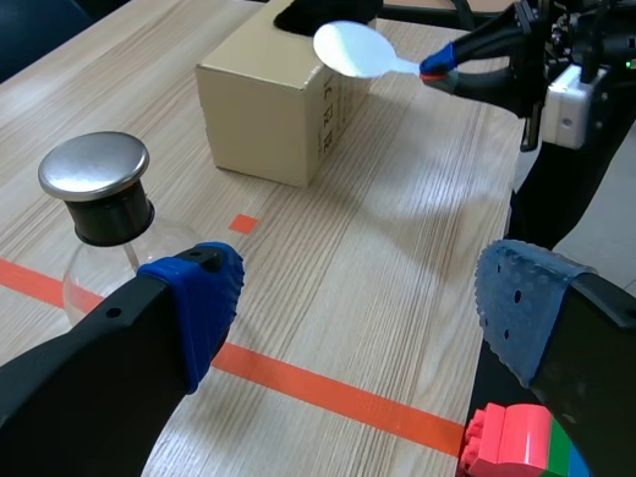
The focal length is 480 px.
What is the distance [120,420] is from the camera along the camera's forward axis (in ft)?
0.277

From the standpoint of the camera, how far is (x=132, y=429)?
88 mm

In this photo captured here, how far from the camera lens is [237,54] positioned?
39.2 centimetres

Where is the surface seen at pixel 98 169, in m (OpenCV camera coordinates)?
(-0.100, -0.032, 0.219)

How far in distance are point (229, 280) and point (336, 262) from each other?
0.256 metres

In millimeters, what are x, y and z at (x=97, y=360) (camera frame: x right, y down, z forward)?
(-36, 20, 78)

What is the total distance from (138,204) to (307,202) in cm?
19.8

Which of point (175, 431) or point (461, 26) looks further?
point (461, 26)

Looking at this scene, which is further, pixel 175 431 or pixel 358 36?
pixel 358 36

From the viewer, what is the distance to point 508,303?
11.2 cm

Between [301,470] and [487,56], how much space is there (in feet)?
1.037

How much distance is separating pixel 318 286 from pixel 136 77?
0.377 metres

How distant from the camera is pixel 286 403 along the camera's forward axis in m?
0.298

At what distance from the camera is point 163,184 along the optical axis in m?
0.441

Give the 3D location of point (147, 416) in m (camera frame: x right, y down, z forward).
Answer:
(-0.033, 0.035, 0.093)

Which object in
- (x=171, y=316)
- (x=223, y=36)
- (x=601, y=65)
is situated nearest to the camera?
(x=171, y=316)

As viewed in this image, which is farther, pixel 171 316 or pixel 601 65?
pixel 601 65

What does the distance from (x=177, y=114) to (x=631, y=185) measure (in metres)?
1.504

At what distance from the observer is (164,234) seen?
0.861 feet

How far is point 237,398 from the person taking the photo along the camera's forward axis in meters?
0.302

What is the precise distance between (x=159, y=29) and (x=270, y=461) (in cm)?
59.0

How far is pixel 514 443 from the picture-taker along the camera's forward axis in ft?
0.785

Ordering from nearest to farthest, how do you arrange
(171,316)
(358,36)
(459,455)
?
1. (171,316)
2. (459,455)
3. (358,36)
